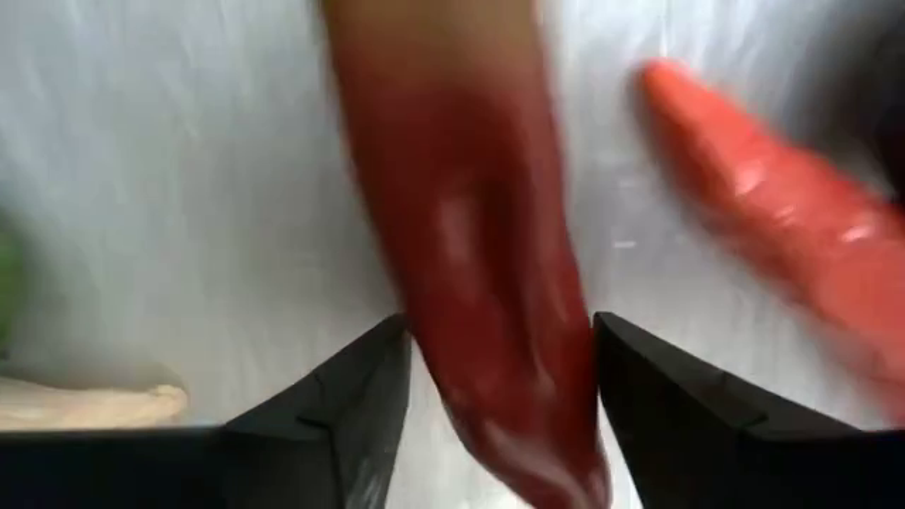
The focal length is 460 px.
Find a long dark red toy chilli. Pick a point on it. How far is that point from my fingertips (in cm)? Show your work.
Where the fingertips would meet: pixel (503, 339), depth ≈ 10.9 cm
Long dark red toy chilli: pixel (439, 58), depth ≈ 9.2 cm
Ahead = object depth - fingertip depth = 9.2 - 10.9 = -1.7 cm
Right of the fingertips ≈ -1.4 cm
Down from the fingertips ≈ -5.9 cm
Straight-line distance = √(ahead² + right² + down²) = √((-1.7)² + (-1.4)² + (-5.9)²) = 6.3 cm
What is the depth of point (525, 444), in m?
0.101
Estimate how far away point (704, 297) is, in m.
0.131
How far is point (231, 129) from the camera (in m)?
0.110
